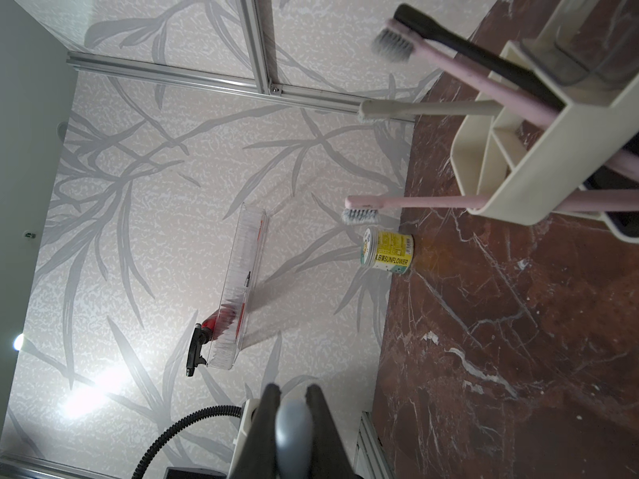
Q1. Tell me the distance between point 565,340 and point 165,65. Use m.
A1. 0.914

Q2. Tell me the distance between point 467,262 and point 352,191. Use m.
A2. 0.397

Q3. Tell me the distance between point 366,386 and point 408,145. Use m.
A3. 0.597

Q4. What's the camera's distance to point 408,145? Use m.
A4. 0.749

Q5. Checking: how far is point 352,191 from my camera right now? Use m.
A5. 0.733

